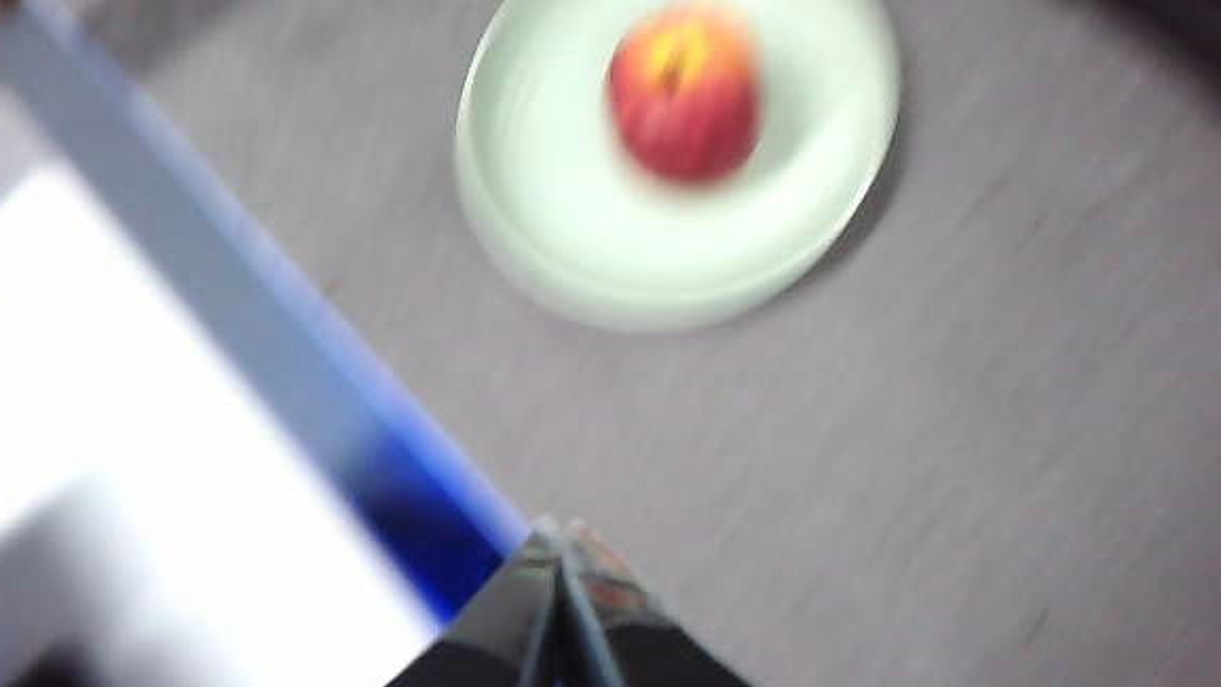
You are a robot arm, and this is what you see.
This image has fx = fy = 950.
The plate and the apple differ in depth, and the closer of them is the apple.
Taking depth into account, the plate at column 567, row 206 and the apple at column 683, row 89 are 4 inches apart.
